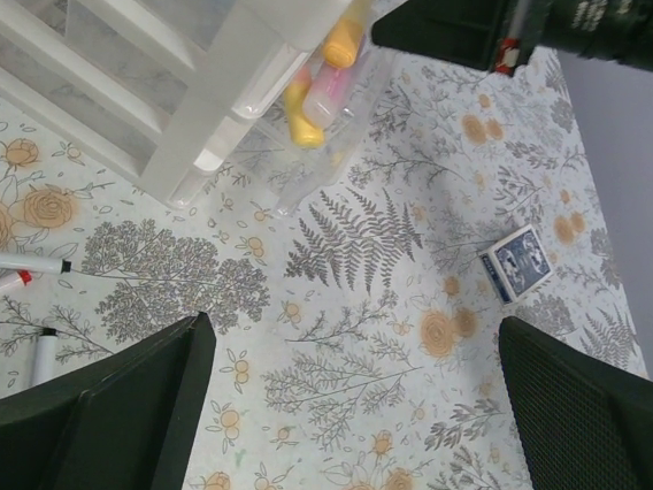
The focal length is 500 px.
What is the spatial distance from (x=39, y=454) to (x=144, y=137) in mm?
289

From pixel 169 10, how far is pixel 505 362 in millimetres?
216

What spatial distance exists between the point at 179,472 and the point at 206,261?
10.14 inches

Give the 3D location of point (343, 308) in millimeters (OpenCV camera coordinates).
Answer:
(15, 54, 420)

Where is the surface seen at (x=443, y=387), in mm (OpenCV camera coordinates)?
(109, 132, 450)

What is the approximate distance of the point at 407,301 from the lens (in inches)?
18.03

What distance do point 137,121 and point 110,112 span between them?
17 mm

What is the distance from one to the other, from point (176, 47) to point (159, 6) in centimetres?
2.0

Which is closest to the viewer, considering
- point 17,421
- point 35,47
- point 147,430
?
point 17,421

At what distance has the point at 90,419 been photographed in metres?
0.083

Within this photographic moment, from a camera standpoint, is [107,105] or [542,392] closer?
[542,392]

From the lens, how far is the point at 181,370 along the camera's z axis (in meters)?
0.124

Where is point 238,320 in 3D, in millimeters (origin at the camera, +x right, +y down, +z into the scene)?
(-65, 56, 371)

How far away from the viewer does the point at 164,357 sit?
0.114 m

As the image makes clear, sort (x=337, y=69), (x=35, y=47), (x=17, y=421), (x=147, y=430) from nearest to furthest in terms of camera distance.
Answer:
(x=17, y=421) → (x=147, y=430) → (x=35, y=47) → (x=337, y=69)

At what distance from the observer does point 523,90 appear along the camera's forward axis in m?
0.676

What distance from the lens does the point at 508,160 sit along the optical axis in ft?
1.996

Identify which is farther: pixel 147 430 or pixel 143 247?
pixel 143 247

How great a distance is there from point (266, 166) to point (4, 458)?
0.369 metres

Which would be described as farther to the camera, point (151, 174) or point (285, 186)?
point (285, 186)

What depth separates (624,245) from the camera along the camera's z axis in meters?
0.734

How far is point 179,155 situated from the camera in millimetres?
309

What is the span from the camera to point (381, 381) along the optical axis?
1.370 ft
